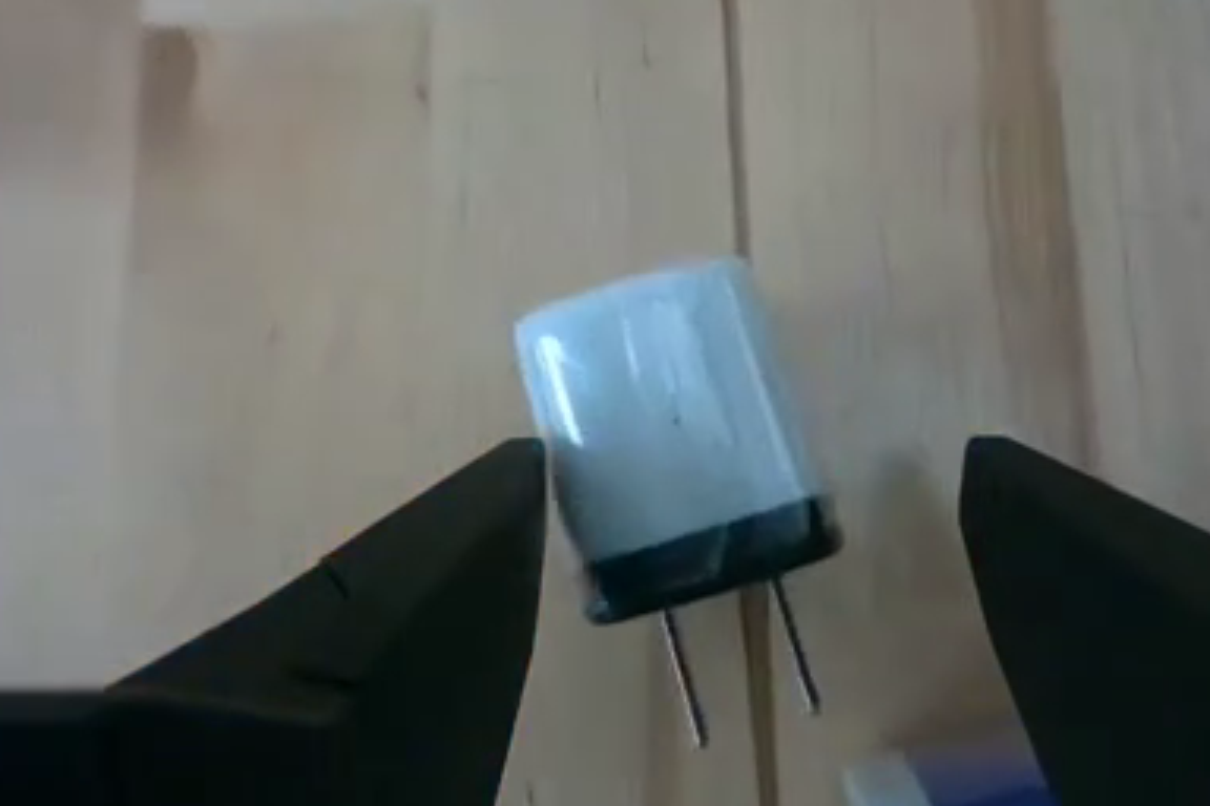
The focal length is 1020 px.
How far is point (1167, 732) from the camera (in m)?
0.071
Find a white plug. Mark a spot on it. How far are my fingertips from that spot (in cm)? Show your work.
Where the fingertips would meet: pixel (762, 474), depth ≈ 11.0 cm
White plug: pixel (666, 451), depth ≈ 10.1 cm
Forward = object depth − fingertip depth = 10.1 − 11.0 = -0.9 cm
Right of the fingertips ≈ -1.0 cm
Down from the fingertips ≈ -0.4 cm
Straight-line distance = √(forward² + right² + down²) = √((-0.9)² + (-1.0)² + (-0.4)²) = 1.4 cm
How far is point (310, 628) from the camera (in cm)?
6.5
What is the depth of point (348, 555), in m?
0.076
